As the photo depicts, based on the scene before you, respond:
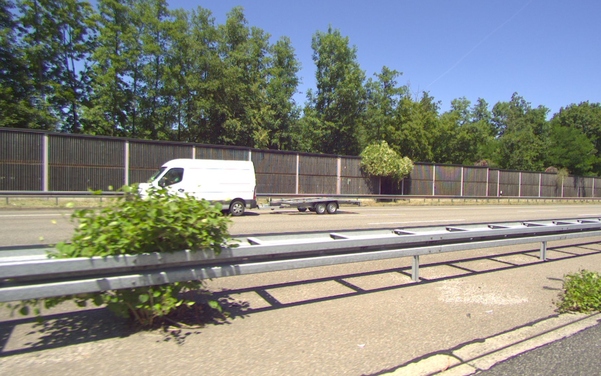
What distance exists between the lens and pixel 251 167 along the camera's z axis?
16.4 metres

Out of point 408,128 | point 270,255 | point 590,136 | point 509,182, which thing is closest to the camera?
point 270,255

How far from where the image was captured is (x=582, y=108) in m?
56.8

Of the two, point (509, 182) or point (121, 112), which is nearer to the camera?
point (121, 112)

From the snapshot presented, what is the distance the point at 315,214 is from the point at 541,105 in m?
53.6

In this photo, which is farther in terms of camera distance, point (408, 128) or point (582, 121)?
point (582, 121)

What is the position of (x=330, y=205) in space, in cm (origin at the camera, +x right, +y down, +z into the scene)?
(178, 100, 2095)

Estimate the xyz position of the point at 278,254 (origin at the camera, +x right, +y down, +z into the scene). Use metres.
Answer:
(-0.26, 0.73, 4.01)

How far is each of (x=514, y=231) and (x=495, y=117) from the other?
61.0 metres

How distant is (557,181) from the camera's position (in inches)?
1994

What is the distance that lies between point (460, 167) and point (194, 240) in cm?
3848

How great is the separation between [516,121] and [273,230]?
59.6 metres

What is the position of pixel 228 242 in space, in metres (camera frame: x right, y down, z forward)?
(-0.74, 0.54, 3.62)

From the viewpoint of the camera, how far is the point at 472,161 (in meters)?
40.0

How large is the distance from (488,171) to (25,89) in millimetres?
44278

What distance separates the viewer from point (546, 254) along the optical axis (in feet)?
25.9

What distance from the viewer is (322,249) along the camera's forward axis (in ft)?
14.2

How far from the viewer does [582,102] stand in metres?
61.1

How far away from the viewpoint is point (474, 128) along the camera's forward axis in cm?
3805

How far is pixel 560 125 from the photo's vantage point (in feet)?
174

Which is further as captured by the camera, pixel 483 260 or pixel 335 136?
pixel 335 136

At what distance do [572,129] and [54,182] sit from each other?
6242 cm

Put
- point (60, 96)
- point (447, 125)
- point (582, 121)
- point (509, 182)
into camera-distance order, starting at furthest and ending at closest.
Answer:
point (582, 121)
point (509, 182)
point (447, 125)
point (60, 96)
